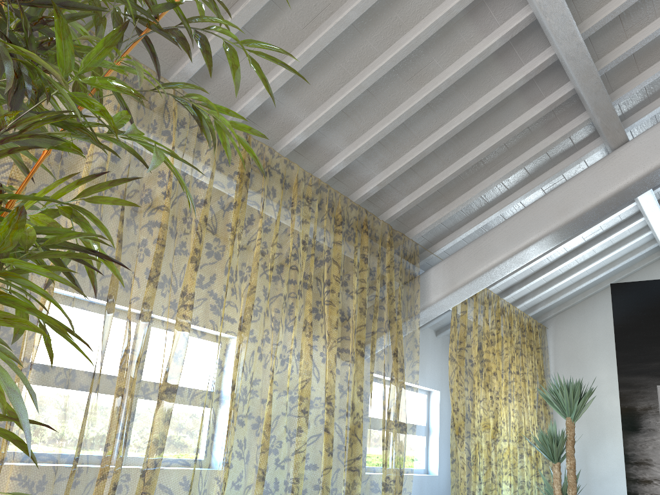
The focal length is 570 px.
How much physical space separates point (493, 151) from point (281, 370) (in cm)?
491

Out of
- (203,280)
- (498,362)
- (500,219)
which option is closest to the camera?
(500,219)

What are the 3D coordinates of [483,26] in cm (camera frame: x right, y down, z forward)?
(90, -131, 337)

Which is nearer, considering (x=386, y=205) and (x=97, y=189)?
(x=97, y=189)

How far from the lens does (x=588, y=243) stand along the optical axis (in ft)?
20.0

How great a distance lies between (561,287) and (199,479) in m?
4.72

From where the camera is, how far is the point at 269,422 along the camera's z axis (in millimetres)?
11349

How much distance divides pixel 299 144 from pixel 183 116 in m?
5.17

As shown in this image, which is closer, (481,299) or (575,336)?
(575,336)

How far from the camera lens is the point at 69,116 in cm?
96

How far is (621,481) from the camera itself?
6427mm

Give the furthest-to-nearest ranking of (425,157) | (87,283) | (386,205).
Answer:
(87,283) → (386,205) → (425,157)

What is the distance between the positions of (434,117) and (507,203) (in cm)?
141

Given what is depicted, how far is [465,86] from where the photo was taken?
12.2ft

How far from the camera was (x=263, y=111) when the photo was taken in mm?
3407

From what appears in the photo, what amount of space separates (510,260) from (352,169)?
1557mm

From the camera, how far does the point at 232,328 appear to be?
8.13m

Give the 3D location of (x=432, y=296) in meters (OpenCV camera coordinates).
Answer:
(0.87, 0.42, 4.86)

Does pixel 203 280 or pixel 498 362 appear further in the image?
pixel 498 362

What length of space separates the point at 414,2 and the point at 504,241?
220cm

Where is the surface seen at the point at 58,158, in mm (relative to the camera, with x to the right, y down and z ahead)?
(-3706, -1218, 7798)

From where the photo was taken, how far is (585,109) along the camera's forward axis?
427 centimetres

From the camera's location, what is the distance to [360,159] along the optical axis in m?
4.00
